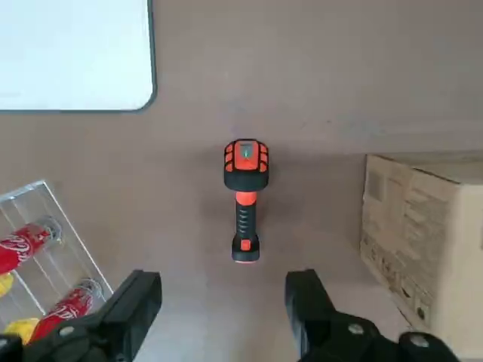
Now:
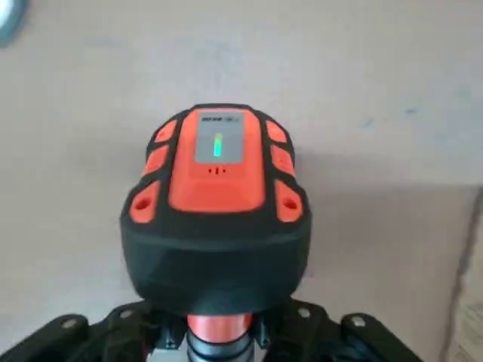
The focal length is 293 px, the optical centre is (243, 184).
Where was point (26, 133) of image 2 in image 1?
[156, 147]
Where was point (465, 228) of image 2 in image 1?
[363, 174]
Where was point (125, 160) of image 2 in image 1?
[201, 156]
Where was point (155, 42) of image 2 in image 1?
[212, 102]
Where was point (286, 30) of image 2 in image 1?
[270, 92]
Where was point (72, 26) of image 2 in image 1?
[176, 99]
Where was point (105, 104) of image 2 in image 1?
[191, 131]
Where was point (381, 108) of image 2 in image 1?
[316, 122]
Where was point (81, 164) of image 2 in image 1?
[181, 159]
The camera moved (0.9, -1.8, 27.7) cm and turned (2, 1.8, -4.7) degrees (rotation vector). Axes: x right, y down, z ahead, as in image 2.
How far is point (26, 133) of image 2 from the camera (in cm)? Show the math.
Same point in image 1: (156, 147)
Lens distortion: small
Without the rotation = (156, 147) rotated by (-2, -1.8, 4.7) degrees = (149, 150)
Parallax in x = 149 - 26 = 123 px
Pixels from centre = 149 - 243 = -94 px
Depth = (focal length * move right - pixels from centre * move ahead) / parallax = (293 * 0.9 - (-94) * 27.7) / 123 = (263.7 - (-2603.8)) / 123 = 2867.5 / 123 = 23.3 cm
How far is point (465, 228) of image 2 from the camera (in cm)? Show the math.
Same point in image 1: (363, 174)
Lens distortion: small
Without the rotation = (363, 174) rotated by (-2, -1.8, 4.7) degrees = (352, 194)
Parallax in x = 352 - 465 = -113 px
Pixels from centre = 352 - 243 = 109 px
Depth = (focal length * move right - pixels from centre * move ahead) / parallax = (293 * 0.9 - 109 * 27.7) / (-113) = (263.7 - 3019.3) / (-113) = -2755.6 / (-113) = 24.4 cm
